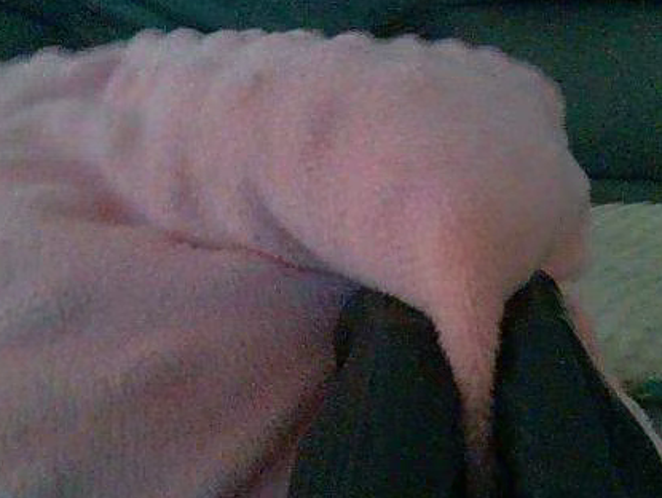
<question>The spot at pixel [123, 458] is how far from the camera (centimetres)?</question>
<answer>The spot at pixel [123, 458] appears at a camera distance of 8.3 centimetres.</answer>
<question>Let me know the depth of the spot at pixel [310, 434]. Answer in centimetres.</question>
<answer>The camera sees the spot at pixel [310, 434] at a depth of 6.6 centimetres.</answer>
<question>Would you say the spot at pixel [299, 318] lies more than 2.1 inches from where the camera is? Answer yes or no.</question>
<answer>Yes.</answer>
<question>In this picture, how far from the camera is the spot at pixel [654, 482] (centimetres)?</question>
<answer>Relative to the camera, the spot at pixel [654, 482] sits at a depth of 5.9 centimetres.</answer>
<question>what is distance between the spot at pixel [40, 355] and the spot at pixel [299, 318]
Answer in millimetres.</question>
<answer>In the real scene, the spot at pixel [40, 355] and the spot at pixel [299, 318] are separated by 35 millimetres, point to point.</answer>
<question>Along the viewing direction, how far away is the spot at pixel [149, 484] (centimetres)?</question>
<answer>The distance from the camera to the spot at pixel [149, 484] is 8.1 centimetres.</answer>
